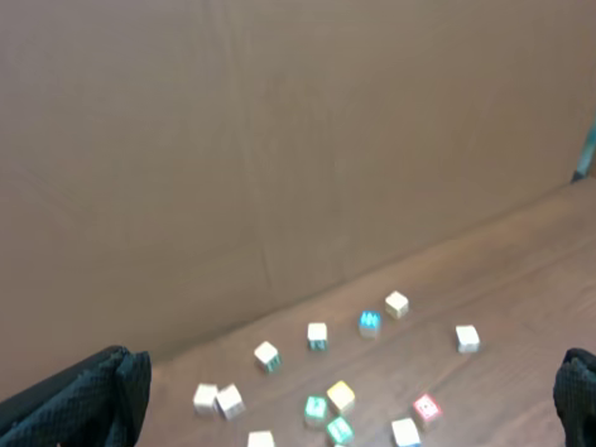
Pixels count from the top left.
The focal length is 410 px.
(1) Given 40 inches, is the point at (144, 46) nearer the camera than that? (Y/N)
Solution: Y.
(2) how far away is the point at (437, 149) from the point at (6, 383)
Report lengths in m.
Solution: They're about 0.794 metres apart.
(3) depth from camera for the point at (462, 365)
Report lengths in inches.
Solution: The camera is 25.3 inches from the point at (462, 365).
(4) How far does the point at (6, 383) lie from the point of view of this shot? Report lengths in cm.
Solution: 65.2 centimetres or so.
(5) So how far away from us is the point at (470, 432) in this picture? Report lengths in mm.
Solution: About 558 millimetres from the camera.
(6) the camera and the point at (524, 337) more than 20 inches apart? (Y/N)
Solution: Y.
